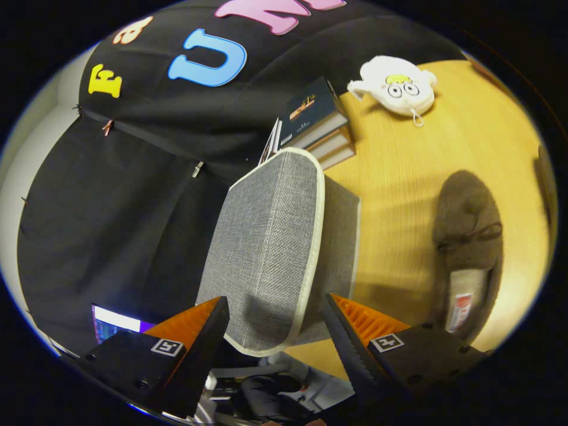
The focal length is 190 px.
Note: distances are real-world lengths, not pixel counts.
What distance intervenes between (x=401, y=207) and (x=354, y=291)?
16.7 centimetres

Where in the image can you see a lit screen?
(118, 322)

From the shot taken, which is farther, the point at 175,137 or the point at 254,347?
the point at 175,137

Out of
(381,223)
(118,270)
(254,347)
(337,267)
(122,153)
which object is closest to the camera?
(254,347)

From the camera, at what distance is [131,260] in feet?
2.451

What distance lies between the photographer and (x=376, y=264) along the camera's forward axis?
10.26 inches

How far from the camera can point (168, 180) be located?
0.956 meters

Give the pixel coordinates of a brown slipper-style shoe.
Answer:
(470, 230)

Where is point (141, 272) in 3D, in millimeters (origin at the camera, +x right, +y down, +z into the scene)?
(-738, 348, 765)

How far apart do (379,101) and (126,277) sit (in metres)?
1.261

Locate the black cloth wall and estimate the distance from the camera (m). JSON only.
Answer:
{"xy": [129, 195], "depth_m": 0.804}

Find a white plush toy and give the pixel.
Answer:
(396, 86)

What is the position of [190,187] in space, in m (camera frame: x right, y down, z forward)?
(-0.539, -0.173, 1.030)

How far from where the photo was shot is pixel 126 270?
28.18 inches

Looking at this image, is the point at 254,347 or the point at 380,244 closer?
the point at 254,347

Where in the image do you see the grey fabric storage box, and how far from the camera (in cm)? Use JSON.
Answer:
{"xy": [345, 236], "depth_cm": 27.0}

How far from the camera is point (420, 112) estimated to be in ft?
0.817

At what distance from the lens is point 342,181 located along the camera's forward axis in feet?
1.298

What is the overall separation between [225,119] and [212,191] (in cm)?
50.1

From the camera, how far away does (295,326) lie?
0.489 feet

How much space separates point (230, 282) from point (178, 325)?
0.425 ft

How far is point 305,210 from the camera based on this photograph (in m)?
0.193

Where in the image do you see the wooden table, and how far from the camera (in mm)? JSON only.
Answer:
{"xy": [402, 177], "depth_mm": 279}
